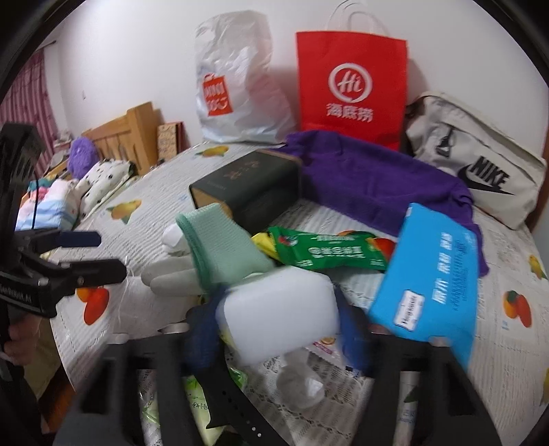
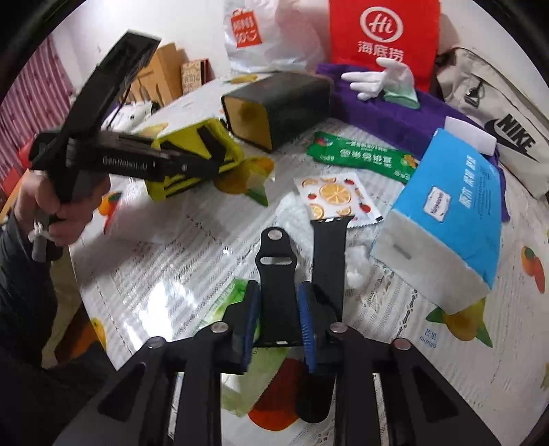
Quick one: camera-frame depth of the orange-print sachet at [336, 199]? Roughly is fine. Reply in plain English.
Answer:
It's about 0.18 m away.
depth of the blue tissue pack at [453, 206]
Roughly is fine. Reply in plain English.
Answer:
0.10 m.
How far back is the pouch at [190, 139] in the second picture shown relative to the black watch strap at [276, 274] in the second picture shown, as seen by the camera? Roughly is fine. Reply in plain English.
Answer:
It's 0.06 m farther away.
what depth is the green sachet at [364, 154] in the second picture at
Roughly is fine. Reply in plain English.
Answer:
0.21 m or so.
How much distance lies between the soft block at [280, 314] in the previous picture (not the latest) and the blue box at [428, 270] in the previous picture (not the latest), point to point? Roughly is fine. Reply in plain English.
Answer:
~0.11 m
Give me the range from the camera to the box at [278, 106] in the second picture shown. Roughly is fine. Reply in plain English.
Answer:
Looks like 0.18 m.
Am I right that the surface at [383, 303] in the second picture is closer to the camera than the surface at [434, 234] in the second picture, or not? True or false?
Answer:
False
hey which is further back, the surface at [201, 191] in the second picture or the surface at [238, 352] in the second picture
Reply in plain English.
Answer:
The surface at [201, 191] in the second picture sits farther back.
